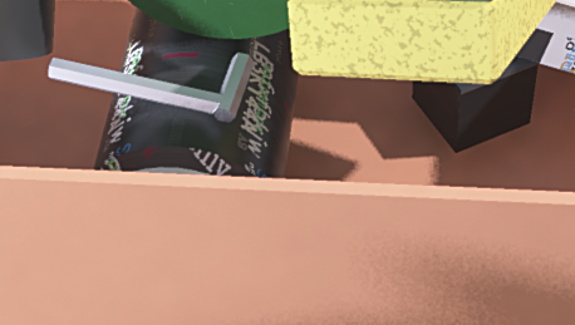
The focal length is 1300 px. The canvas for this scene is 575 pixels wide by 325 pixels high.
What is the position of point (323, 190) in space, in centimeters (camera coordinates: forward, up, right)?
(34.5, -0.7, 1.0)

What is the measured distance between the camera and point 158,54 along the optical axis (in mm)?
460

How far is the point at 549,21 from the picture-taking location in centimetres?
47.8

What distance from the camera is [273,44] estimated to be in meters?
0.475

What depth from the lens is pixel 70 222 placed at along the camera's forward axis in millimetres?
364

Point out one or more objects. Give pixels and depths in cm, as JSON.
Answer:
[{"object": "hex key", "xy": [162, 89], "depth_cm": 43.5}]

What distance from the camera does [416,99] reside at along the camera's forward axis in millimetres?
525

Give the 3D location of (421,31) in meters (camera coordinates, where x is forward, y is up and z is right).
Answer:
(0.367, 0.037, 0.038)

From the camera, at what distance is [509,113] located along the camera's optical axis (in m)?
0.505

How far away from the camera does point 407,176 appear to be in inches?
19.76

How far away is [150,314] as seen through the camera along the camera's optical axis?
1.293ft
